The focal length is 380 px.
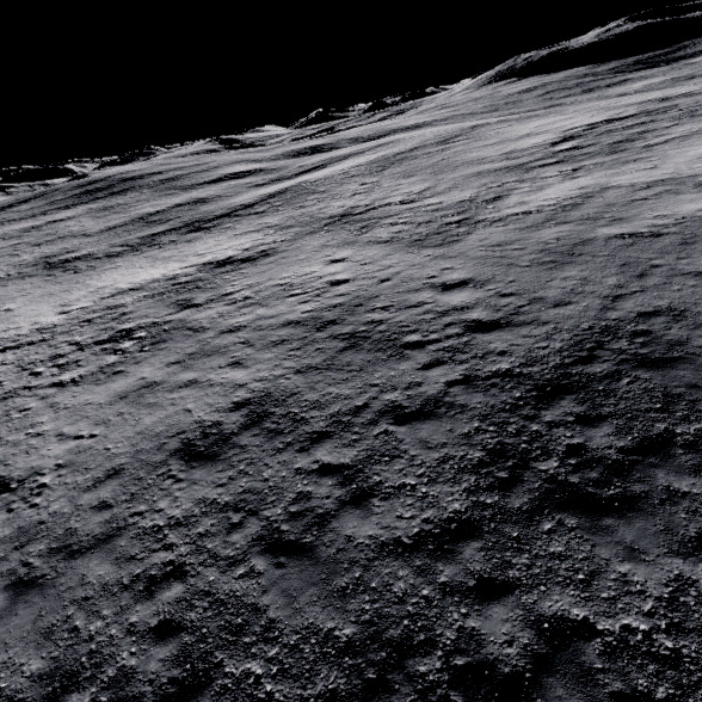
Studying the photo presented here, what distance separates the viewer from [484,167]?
28158mm

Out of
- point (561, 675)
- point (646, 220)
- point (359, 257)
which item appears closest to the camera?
point (561, 675)

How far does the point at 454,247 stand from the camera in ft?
55.6

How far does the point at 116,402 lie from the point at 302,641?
1095cm

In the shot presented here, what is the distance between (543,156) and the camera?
26138 mm

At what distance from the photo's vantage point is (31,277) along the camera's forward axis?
35828mm

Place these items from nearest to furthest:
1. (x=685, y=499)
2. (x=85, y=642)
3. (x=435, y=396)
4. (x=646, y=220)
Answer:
(x=685, y=499) < (x=85, y=642) < (x=435, y=396) < (x=646, y=220)

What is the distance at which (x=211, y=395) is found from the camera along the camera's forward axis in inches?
494

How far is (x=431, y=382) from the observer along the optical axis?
10.3m

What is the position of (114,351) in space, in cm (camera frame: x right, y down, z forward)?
(-1082, 4, 1772)

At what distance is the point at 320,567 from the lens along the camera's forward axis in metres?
7.10

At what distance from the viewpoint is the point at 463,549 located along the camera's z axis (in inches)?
264

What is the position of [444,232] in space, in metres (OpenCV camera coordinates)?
(4.64, -5.85, 18.90)

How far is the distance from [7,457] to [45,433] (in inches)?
44.9

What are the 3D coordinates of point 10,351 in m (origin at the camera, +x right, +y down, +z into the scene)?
(-18.52, 0.05, 21.21)

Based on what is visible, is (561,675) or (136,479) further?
(136,479)

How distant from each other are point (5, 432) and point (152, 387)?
5.33m

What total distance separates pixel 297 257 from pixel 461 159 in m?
19.6

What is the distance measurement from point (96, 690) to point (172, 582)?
1785 mm

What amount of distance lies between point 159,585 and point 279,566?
2513 millimetres

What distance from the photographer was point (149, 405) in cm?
1299

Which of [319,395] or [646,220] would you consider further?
[646,220]

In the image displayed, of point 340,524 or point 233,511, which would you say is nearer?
point 340,524
